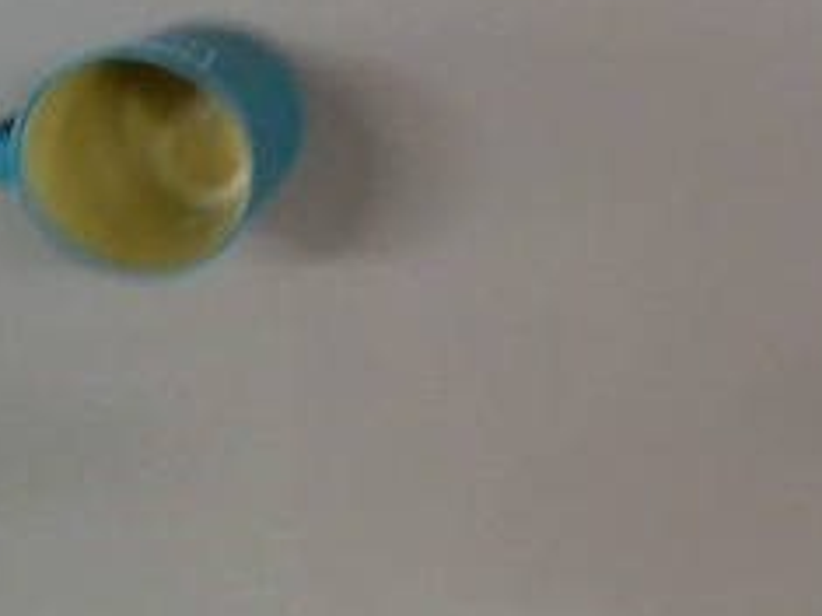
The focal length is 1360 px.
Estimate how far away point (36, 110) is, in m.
0.461
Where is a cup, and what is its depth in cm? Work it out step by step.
Pixel: (148, 145)
Endpoints: (56, 242), (233, 30)
Apparent span = sqrt((233 - 56)**2 + (242 - 30)**2) = 276 px
Real span ~ 10.5 cm
Depth = focal length * real span / apparent span = 1360 * 10.5 / 276 = 51.7 cm
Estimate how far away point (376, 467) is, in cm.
59.6
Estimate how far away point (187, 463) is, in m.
0.597
